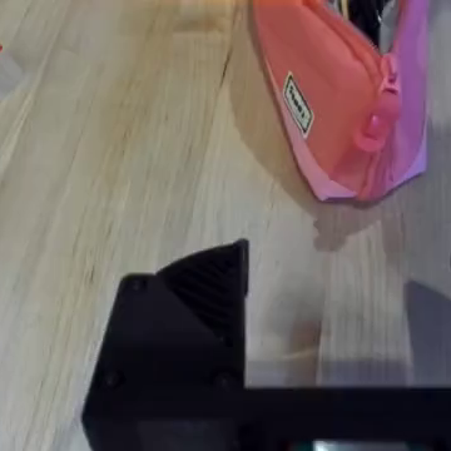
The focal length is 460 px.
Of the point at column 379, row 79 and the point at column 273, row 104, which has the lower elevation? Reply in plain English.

The one that's lower is the point at column 273, row 104.

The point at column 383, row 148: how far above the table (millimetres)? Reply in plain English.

Measured up from the table, the point at column 383, row 148 is at 56 mm.

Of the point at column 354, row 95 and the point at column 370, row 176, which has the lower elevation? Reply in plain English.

The one that's lower is the point at column 370, row 176.

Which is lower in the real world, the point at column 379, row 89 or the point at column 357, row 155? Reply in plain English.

Of the point at column 379, row 89 and the point at column 357, row 155, the point at column 357, row 155 is lower.

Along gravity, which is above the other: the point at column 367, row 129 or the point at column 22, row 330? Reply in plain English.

The one that's higher is the point at column 367, row 129.

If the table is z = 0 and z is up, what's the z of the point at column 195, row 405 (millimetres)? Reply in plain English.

Measured up from the table, the point at column 195, row 405 is at 181 mm.

